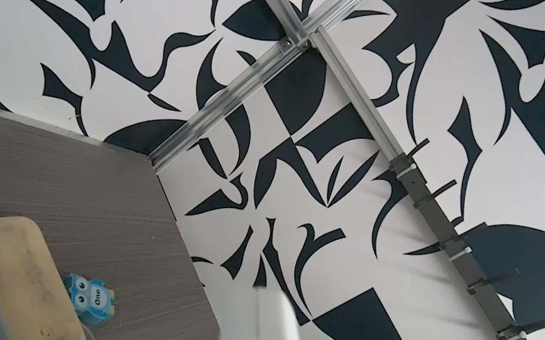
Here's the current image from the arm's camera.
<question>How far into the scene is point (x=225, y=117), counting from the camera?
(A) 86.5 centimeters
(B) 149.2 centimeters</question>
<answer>(A) 86.5 centimeters</answer>
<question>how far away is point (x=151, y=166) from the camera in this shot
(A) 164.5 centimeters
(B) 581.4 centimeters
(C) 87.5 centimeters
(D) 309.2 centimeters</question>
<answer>(C) 87.5 centimeters</answer>
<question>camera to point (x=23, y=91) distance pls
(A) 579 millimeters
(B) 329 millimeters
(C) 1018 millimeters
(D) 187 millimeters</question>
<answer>(A) 579 millimeters</answer>
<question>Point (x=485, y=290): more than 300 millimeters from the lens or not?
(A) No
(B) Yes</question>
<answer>(B) Yes</answer>
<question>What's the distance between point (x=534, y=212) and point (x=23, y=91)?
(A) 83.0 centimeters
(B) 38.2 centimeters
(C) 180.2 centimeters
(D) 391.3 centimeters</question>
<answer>(A) 83.0 centimeters</answer>
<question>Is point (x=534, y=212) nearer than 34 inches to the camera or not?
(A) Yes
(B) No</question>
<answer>(A) Yes</answer>
